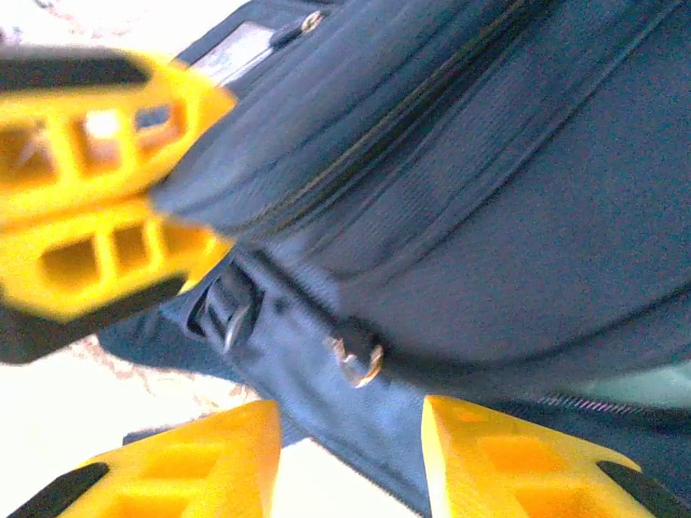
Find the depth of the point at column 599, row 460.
roughly 0.06 metres
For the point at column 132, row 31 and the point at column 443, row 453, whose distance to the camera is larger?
the point at column 132, row 31
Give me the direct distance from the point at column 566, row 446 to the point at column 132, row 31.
roughly 0.58 metres
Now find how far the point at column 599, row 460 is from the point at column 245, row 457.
roughly 0.05 metres
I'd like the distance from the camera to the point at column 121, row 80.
roughly 0.07 metres
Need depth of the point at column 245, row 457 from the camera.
roughly 0.07 metres
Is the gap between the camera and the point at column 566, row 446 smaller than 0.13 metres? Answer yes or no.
yes
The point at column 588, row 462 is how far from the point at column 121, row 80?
roughly 0.10 metres
